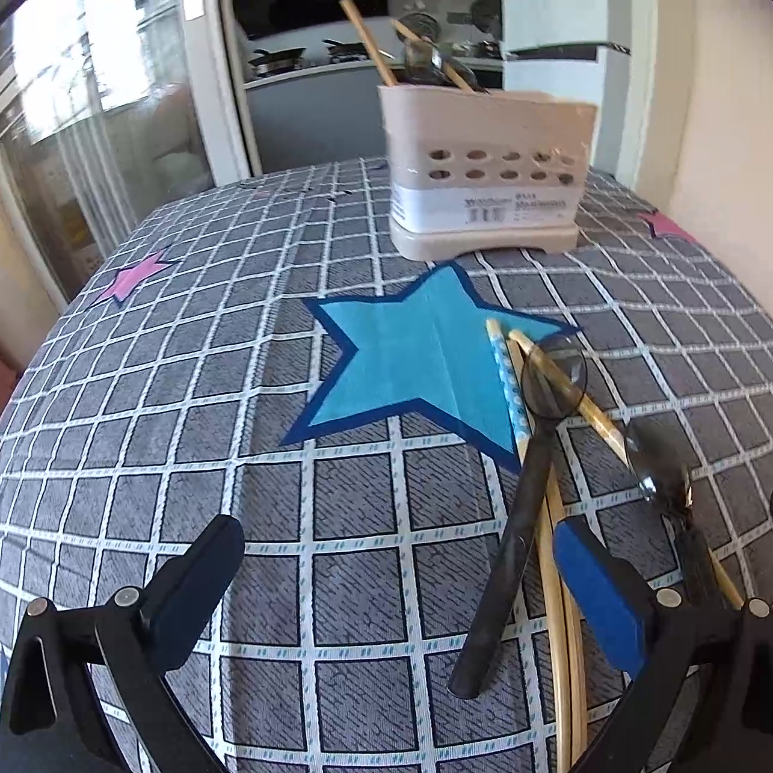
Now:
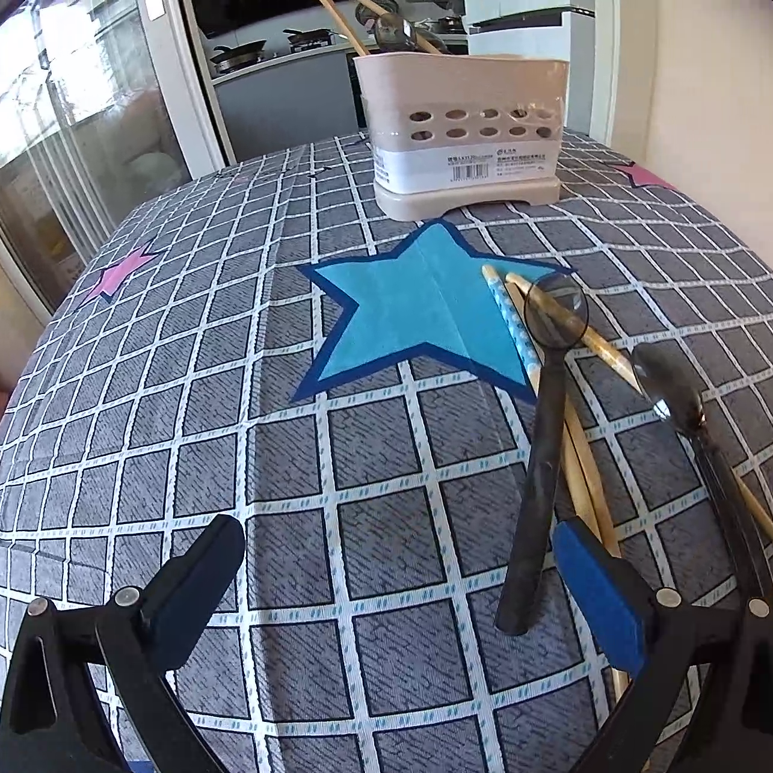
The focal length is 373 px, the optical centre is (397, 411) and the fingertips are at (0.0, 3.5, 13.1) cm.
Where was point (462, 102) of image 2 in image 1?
[484, 143]
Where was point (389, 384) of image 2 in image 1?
[377, 439]
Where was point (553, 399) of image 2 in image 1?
[537, 470]
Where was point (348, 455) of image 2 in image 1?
[328, 507]
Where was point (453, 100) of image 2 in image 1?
[475, 140]
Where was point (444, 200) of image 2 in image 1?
[458, 242]
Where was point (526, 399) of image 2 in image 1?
[511, 468]
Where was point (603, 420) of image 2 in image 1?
[585, 495]
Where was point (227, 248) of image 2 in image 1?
[239, 268]
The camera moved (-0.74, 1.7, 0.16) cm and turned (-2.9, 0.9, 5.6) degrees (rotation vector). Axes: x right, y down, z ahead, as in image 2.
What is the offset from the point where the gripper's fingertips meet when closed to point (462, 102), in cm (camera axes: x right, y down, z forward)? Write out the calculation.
Same point in image 1: (484, 143)
Lens distortion: too large to triangulate
Depth ≈ 17.9 cm
Right of the camera ≈ 4.2 cm
Down from the camera ≈ -20.3 cm
From the fingertips = (right, down, depth) - fingertips = (4.2, -20.3, 17.9) - (0.0, 3.5, 13.1) = (4.2, -23.8, 4.8) cm
Would closing now pinch that exact spot? no
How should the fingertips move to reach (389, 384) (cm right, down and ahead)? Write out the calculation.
Same point in image 1: (377, 439)
Lens distortion: small
Without the rotation = (377, 439) rotated by (2.9, -0.9, -5.6) degrees = (373, 422)
Disparity in y = 422 - 384 = 38 px
Pixels from centre = 422 - 411 = 11 px
Depth = (focal length * move down - pixels from centre * move ahead) / disparity = (373 * 1.7 - 11 * 0.16) / 38 = (634.1 - 1.76) / 38 = 632.34 / 38 = 16.6 cm
Right of the camera = (x - centre x) * depth / focal length = (389 - 397) * 16.6 / 373 = -0.4 cm
Down from the camera = (y - centre y) * depth / focal length = (384 - 411) * 16.6 / 373 = -1.2 cm
From the fingertips = (right, down, depth) - fingertips = (-0.4, -1.2, 16.6) - (0.0, 3.5, 13.1) = (-0.4, -4.7, 3.5) cm
Would closing now pinch that exact spot? no
